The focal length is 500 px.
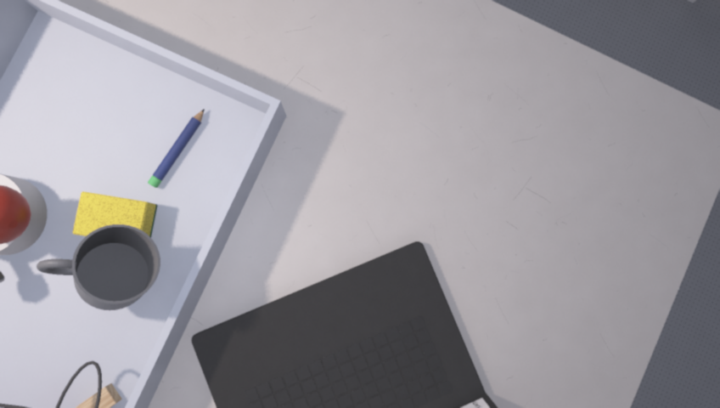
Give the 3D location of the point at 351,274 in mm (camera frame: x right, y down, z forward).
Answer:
(-12, 99, 703)

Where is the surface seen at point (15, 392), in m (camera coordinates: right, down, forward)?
(-0.465, 0.254, 0.680)

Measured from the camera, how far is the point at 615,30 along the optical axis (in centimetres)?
174.0

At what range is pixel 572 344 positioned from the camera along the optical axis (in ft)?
2.357

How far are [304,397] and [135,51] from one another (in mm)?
533

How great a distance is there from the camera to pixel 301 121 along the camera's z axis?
73.2 cm

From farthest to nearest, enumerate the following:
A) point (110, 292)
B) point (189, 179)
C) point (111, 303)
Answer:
point (189, 179)
point (110, 292)
point (111, 303)

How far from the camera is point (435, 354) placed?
2.286 ft

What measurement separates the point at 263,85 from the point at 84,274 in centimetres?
35.0

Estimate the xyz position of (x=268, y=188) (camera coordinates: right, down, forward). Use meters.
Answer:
(-0.131, -0.023, 0.722)

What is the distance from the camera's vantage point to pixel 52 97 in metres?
0.718

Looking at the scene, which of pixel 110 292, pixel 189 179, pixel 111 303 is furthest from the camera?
pixel 189 179

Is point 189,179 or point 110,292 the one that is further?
point 189,179

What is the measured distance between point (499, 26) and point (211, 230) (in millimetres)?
513

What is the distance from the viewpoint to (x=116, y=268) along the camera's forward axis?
0.666 meters

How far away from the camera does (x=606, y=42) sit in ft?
5.693

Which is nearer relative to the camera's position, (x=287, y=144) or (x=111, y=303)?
(x=111, y=303)

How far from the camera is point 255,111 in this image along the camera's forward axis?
0.727 m

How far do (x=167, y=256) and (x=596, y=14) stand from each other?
167.2cm

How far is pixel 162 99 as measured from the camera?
72.4 centimetres

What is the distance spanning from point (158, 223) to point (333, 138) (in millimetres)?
275

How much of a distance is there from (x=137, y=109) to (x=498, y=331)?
606mm

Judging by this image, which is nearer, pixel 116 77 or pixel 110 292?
pixel 110 292
